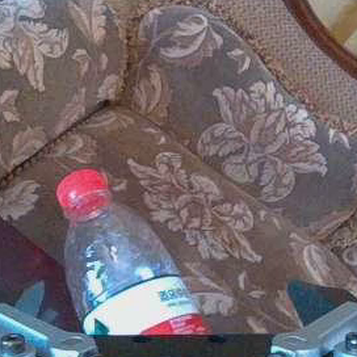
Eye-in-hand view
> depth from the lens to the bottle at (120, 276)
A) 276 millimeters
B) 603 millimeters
A) 276 millimeters
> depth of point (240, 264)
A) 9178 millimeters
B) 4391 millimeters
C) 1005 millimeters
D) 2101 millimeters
C) 1005 millimeters
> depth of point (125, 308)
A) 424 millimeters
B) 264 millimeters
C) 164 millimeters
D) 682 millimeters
B) 264 millimeters
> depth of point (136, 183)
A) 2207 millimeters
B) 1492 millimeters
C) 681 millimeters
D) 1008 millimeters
D) 1008 millimeters
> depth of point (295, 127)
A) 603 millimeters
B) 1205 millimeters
B) 1205 millimeters
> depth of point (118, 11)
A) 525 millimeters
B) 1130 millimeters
B) 1130 millimeters
